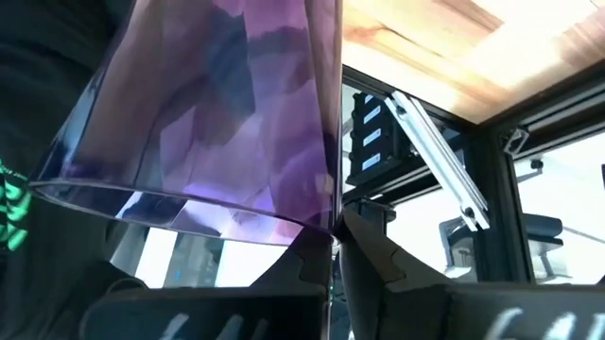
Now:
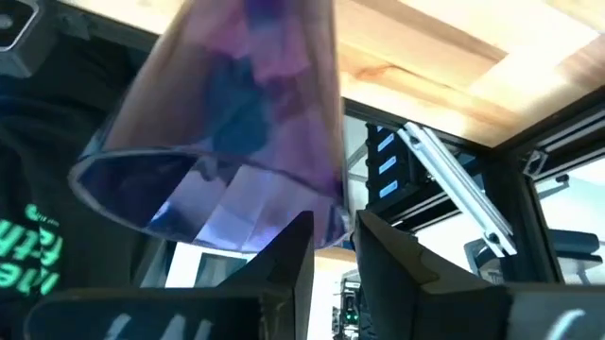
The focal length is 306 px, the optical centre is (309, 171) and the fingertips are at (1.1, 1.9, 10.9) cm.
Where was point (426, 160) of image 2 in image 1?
[411, 132]
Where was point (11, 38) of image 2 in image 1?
out of view
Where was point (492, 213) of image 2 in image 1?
[471, 189]
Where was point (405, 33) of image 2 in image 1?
out of view
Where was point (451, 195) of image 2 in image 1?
[433, 170]
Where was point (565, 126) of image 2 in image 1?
[550, 105]
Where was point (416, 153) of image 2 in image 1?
[401, 124]
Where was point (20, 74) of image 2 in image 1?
out of view
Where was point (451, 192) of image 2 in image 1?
[433, 166]
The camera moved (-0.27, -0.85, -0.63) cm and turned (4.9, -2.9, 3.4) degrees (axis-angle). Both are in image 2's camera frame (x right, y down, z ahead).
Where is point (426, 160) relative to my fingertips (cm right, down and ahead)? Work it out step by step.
Match in image 1: (411, 132)
Lens distortion: small, but the shift is too small to rely on once the turn is undone
Depth by eye ~ 30.3 cm
Right of the camera = (x - centre x) * depth / focal length = (426 - 309) * 30.3 / 306 = 11.6 cm
Down from the camera = (y - centre y) * depth / focal length = (160 - 171) * 30.3 / 306 = -1.1 cm
From the fingertips = (right, down, depth) - fingertips = (11.6, -1.1, 30.3) - (1.1, 1.9, 10.9) = (10.5, -3.0, 19.4) cm
Between the fingers? no
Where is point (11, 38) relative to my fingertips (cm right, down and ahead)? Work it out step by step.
Match in image 1: out of view, so can't triangulate
Depth by eye ~ 18.9 cm
Right of the camera ~ -18.6 cm
Down from the camera ~ -8.3 cm
From the fingertips = (right, down, depth) - fingertips = (-18.6, -8.3, 18.9) - (1.1, 1.9, 10.9) = (-19.7, -10.2, 8.0) cm
Between the fingers? no
